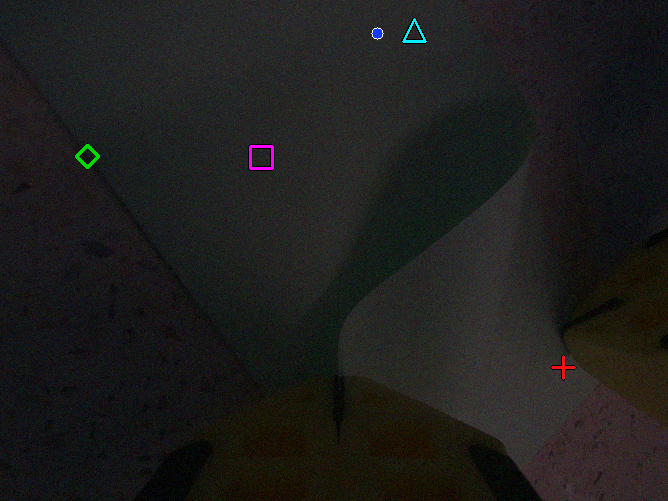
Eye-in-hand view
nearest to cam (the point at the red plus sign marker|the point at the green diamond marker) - the point at the green diamond marker
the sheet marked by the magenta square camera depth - 9 cm
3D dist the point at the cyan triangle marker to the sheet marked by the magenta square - 5 cm
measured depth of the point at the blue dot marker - 10 cm
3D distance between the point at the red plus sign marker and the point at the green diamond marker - 15 cm
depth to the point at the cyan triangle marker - 10 cm
